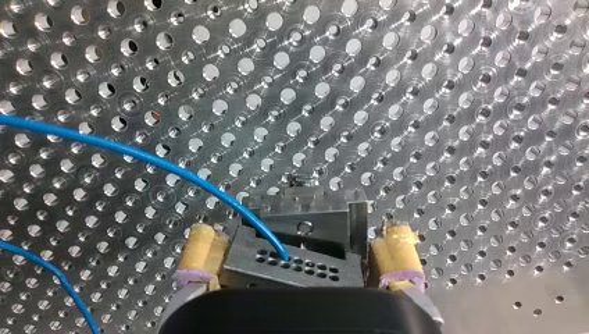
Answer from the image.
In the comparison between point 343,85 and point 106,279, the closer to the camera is point 343,85.
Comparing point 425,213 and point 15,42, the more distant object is point 425,213.
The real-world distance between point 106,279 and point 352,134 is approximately 19.5 centimeters.
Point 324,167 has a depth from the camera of 25.7 centimeters.
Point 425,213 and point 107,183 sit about 20.2 centimeters from each other.
